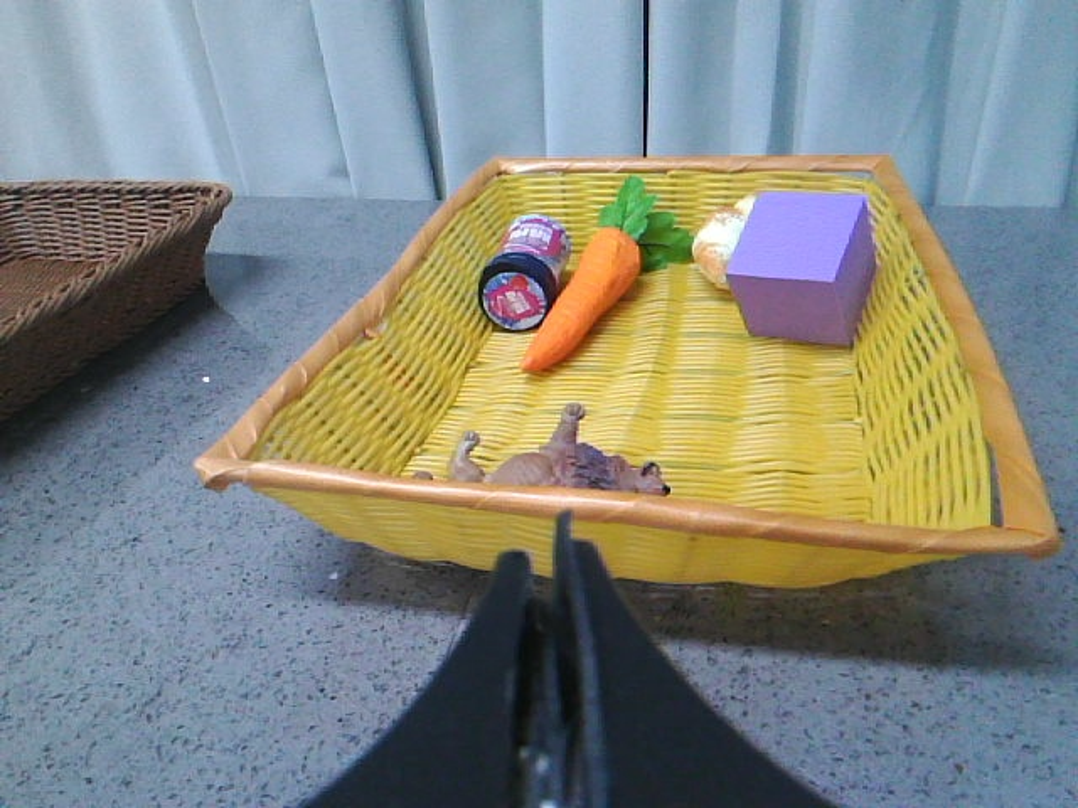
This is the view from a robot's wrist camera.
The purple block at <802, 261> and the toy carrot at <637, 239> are 149 mm apart.
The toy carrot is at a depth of 567 mm.
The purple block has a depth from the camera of 441 mm.
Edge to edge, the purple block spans 84 mm.
